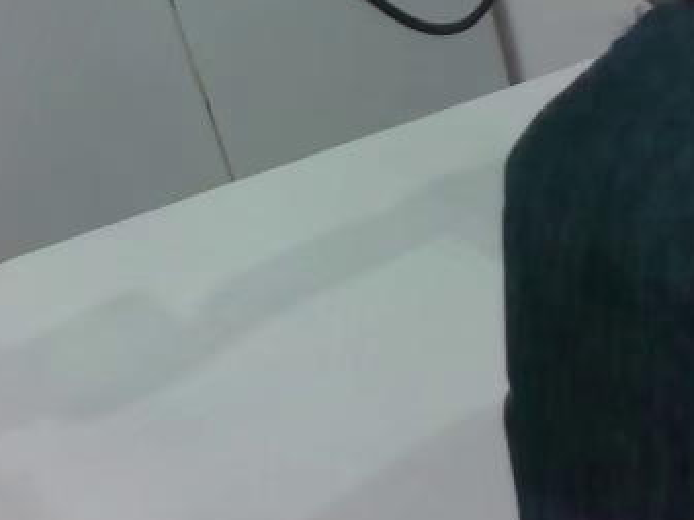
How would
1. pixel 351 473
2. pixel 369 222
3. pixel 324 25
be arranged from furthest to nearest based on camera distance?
pixel 324 25 → pixel 369 222 → pixel 351 473

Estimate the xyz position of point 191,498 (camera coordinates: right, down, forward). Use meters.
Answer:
(-0.058, 0.089, 0.463)

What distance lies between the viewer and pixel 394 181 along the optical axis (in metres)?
0.702

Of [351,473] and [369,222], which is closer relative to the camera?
[351,473]

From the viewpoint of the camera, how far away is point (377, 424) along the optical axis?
47.9cm

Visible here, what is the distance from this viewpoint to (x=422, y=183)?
2.256ft

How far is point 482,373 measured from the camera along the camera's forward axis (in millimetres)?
494

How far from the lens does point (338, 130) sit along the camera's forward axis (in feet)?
4.783

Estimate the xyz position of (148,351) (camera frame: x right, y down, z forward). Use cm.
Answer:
(-9.3, 4.3, 57.9)

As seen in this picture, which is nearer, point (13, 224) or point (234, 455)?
point (234, 455)

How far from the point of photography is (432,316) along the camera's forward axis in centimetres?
54.6

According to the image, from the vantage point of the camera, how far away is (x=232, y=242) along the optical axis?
0.677 metres

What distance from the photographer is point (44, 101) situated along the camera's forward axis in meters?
1.411

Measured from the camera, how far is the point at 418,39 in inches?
55.96

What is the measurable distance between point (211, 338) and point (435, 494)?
17.7 centimetres

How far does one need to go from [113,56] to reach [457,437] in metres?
1.032

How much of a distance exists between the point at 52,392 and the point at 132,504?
0.116m

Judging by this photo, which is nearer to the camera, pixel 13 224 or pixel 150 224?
pixel 150 224

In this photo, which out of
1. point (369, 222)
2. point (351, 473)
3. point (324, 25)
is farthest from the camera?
point (324, 25)

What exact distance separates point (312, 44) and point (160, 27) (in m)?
0.174

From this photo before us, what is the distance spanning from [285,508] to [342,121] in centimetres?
104.3

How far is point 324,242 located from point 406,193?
0.205 feet

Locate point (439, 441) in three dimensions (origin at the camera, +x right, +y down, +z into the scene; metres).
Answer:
(0.033, 0.066, 0.460)
